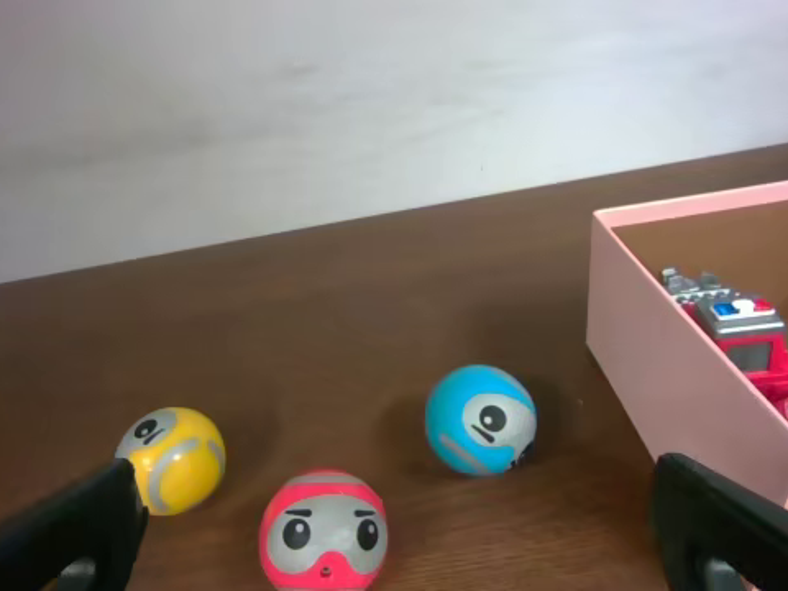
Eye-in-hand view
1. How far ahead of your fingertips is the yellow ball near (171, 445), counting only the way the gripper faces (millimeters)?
143 millimeters ahead.
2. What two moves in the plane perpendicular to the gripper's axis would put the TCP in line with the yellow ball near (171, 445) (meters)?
Go 0.119 meters left and 0.119 meters down.
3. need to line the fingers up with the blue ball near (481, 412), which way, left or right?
Should be right.
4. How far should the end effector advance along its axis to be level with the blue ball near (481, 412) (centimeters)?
14.1 centimeters along the approach axis.
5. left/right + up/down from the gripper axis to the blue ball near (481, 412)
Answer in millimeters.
Go 40 millimeters right and 95 millimeters down.
